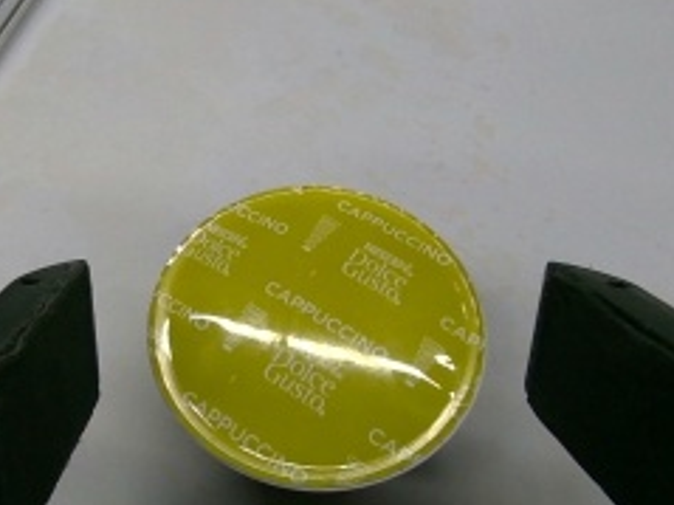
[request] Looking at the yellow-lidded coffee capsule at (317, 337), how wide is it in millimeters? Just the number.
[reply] 53
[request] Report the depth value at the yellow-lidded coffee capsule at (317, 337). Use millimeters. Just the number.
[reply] 97
